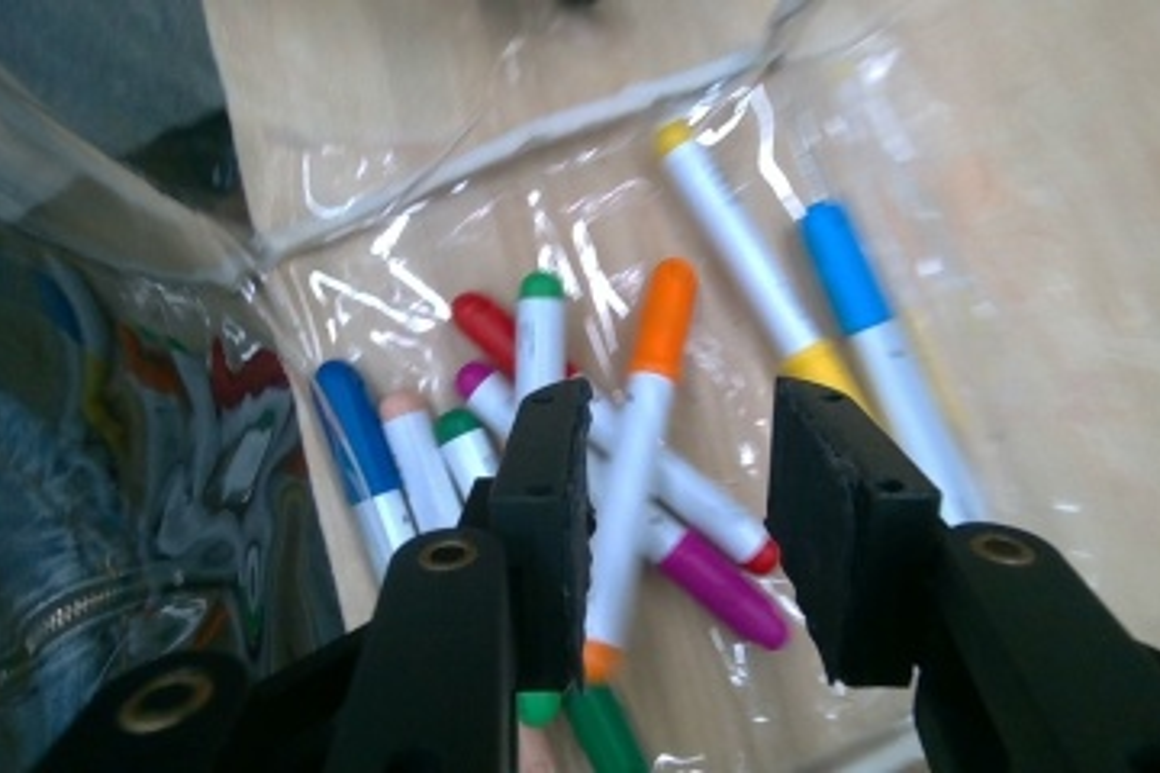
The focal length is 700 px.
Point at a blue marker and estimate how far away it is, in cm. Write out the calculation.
Pixel: (372, 484)
Edge pixels: (342, 474), (391, 456)
Size in pixels = √((391 - 342)² + (474 - 456)²) = 52 px
Actual size ≈ 1.7 cm
Depth = focal length × actual size / size in pixels = 700 × 1.7 / 52 = 22.9 cm
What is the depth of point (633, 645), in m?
0.232
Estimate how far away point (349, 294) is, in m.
0.241
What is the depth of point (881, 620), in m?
0.077
